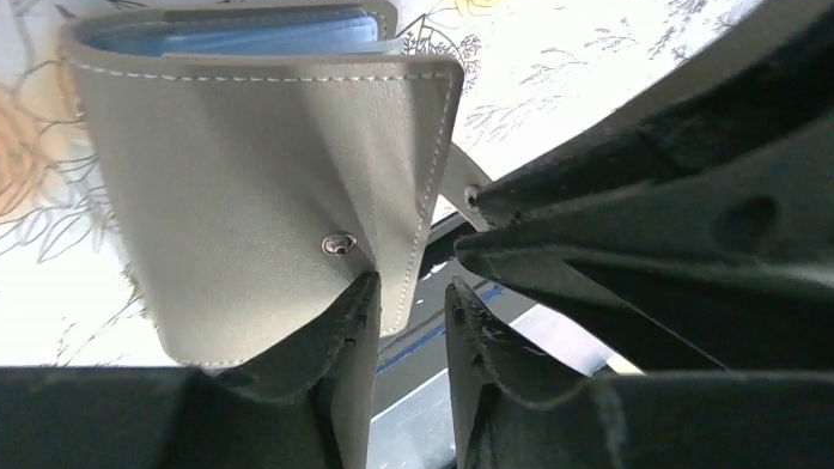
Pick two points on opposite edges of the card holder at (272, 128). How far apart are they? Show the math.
Actual span ≈ 7.8 cm
Edge pixels: (113, 201), (449, 134)
Span in the image = √((449 − 113)² + (201 − 134)²) = 343 px
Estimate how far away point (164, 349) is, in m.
0.160
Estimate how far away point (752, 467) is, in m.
0.030
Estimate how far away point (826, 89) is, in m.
0.072
